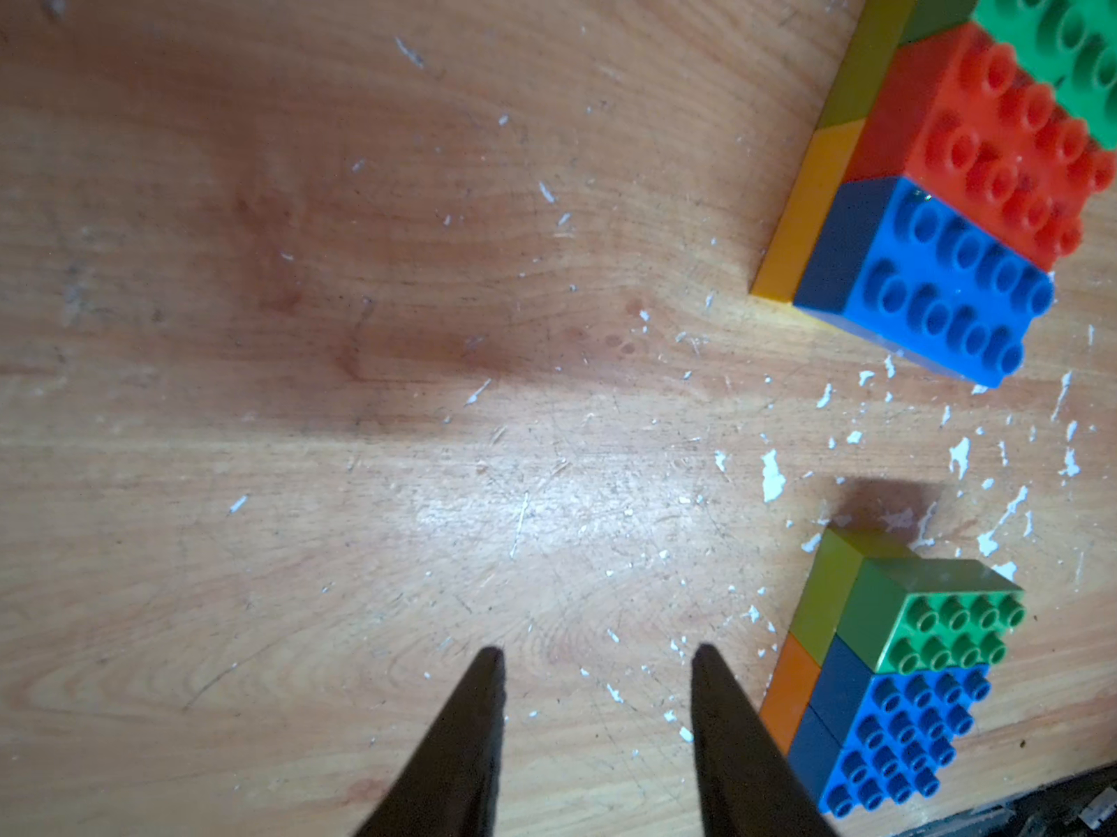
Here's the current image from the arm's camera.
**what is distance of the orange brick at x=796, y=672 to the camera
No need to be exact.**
I'd say 20 centimetres.

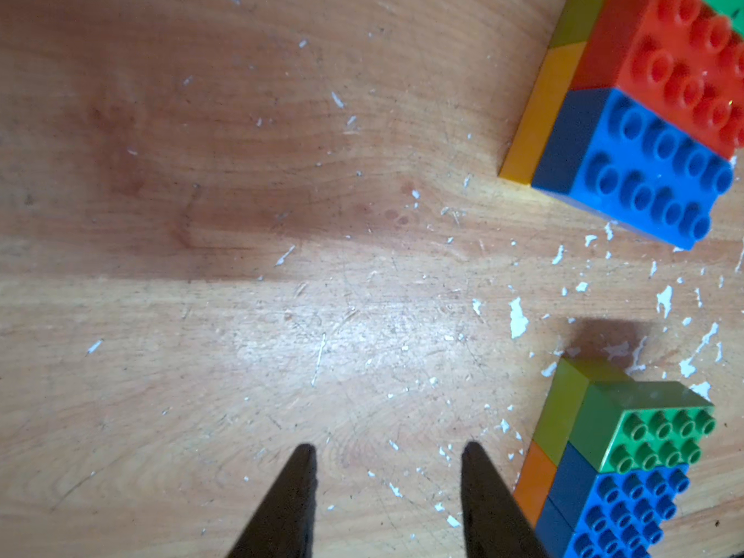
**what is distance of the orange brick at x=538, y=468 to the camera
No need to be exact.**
I'd say 20 centimetres.

